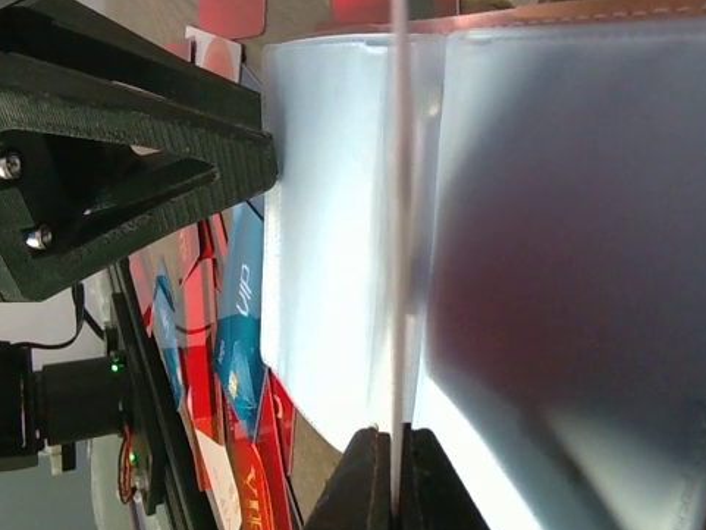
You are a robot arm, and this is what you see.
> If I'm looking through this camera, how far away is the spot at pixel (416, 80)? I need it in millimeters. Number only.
110
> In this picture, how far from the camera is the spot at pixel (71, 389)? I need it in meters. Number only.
0.437
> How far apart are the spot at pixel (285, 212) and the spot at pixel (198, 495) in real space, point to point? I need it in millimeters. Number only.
254
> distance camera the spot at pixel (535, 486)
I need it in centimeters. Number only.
9.6
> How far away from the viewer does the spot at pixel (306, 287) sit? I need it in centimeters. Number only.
15.3
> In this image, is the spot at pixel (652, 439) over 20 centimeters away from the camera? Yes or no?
no
